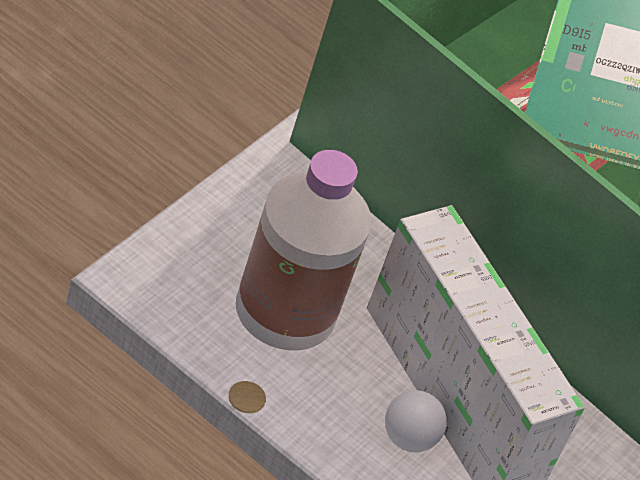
<question>Distance of the bottle at (304,254) from the lens? Answer in cm. Number only.</question>
<answer>145</answer>
<question>I'm checking: the spot at pixel (317,237) further than 200 cm from the camera? Return a boolean.</question>
<answer>False</answer>
<question>Is the box at (472,350) in excess of 98 cm from the lens? Return a boolean.</question>
<answer>True</answer>
